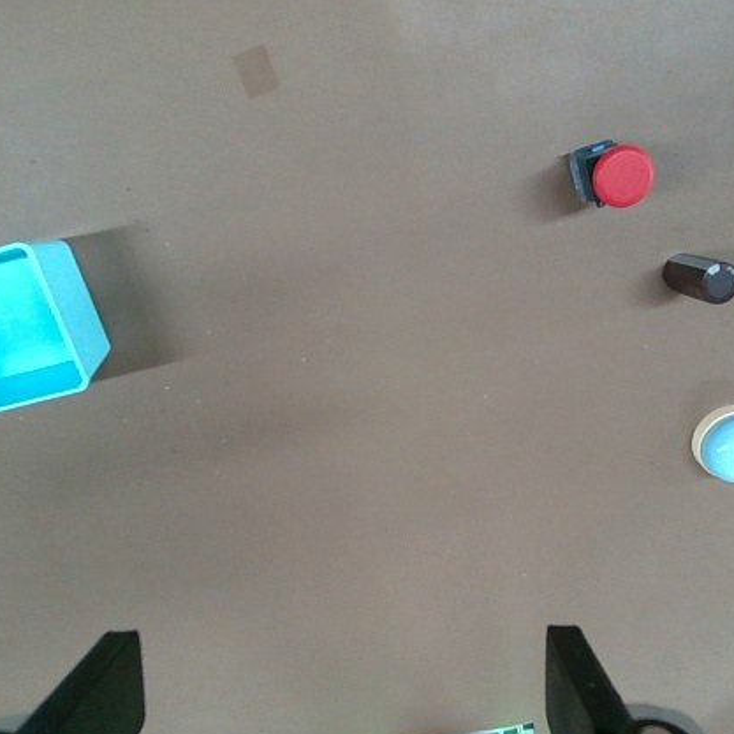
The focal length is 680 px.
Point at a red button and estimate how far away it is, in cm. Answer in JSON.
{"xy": [625, 171], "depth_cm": 43.3}
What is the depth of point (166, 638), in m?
0.65
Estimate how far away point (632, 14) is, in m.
0.47
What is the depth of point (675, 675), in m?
0.68
